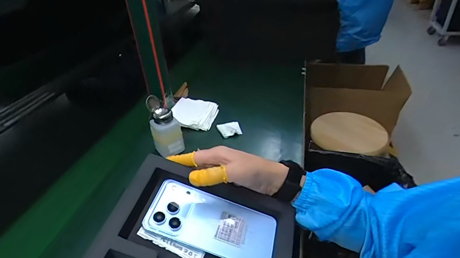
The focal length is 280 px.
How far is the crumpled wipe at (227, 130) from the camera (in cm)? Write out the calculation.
Opposite edges: (219, 131), (240, 126)
Physical size ≈ 5.2 cm
Size in the image = sqrt((240 - 219)^2 + (131 - 126)^2) = 22 px
Distance = focal length * physical size / size in the image = 280 * 5.2 / 22 = 66.2 cm
